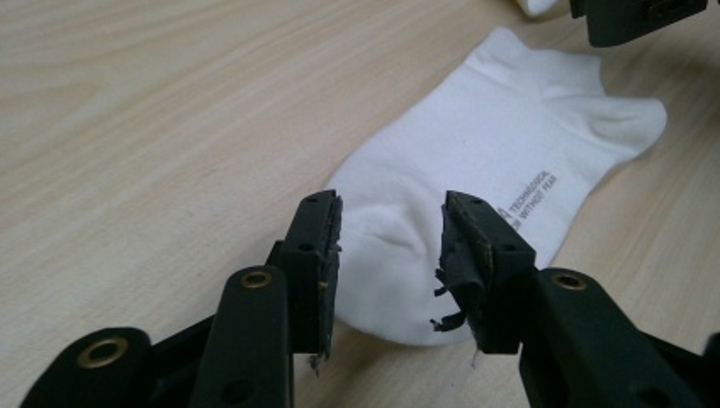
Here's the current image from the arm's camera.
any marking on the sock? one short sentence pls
It has small dark printed lettering on it.
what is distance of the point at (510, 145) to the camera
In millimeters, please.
163
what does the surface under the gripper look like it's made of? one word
Wood
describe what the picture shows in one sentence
A black two-fingered gripper is positioned over a white ankle sock lying flat on a light wood-grain surface, with part of another black device at the top right.
